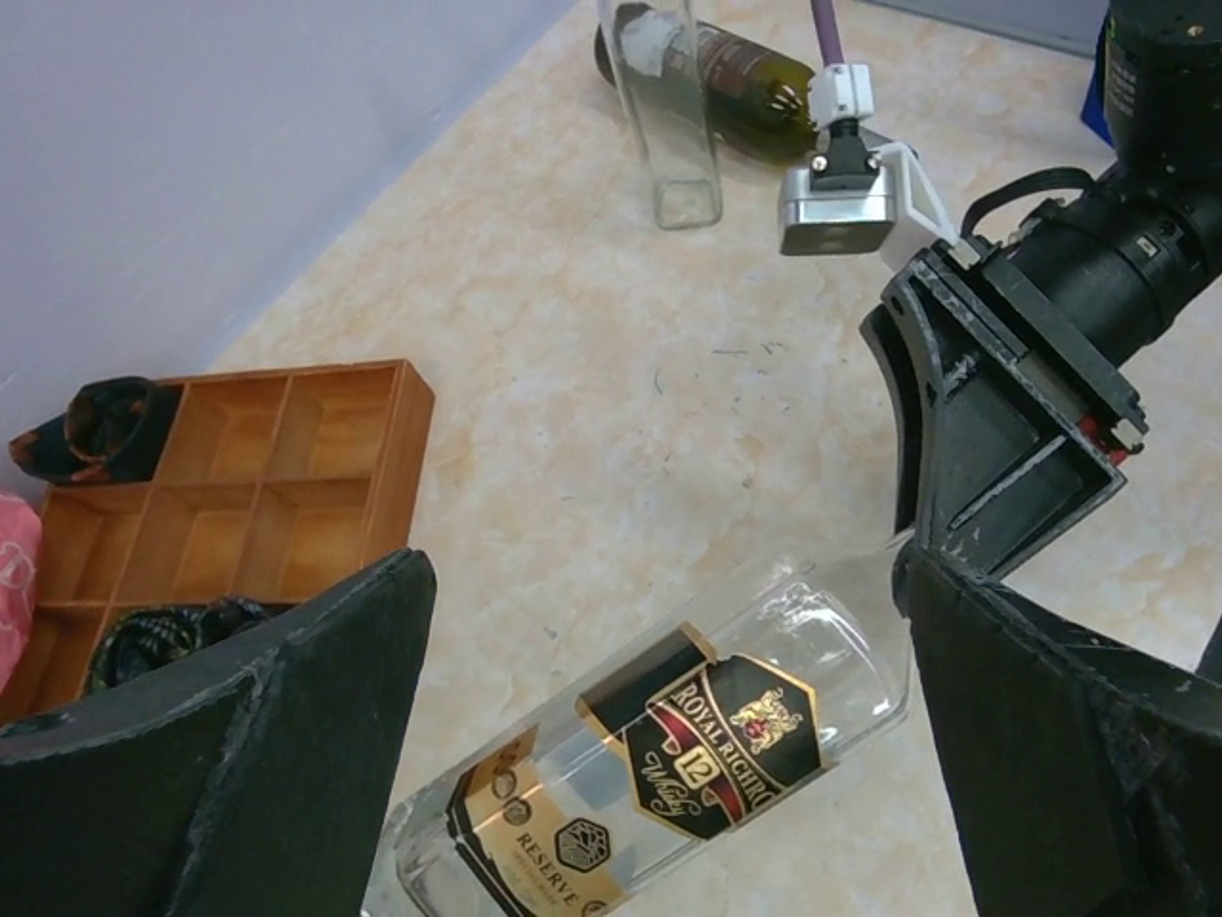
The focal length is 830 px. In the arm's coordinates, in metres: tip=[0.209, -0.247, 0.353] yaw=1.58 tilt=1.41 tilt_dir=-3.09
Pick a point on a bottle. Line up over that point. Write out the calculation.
Bottle: pixel (695, 730)
Going straight down, the gripper lands at: (754, 733)
Gap right in the picture ≈ -0.019 m
Gap up in the picture ≈ 0.000 m
Picture right, in the arm's axes = (cos(yaw), sin(yaw)) = (cos(1.58), sin(1.58)) = (-0.009, 1.000)
Picture up, in the arm's axes = (-sin(yaw), cos(yaw)) = (-1.000, -0.009)
Move = gap right * picture right + gap up * picture up = -0.019 * (-0.009, 1.000) + 0.000 * (-1.000, -0.009) = (0.000, -0.019) m
New position = tip + move = (0.209, -0.247) + (0.000, -0.019) = (0.209, -0.266) m
Length of the move = sqrt(0.000^2 + (-0.019)^2) = 0.019 m
Already lined up (within 0.02 m)? 0.019 < 0.02, so yes
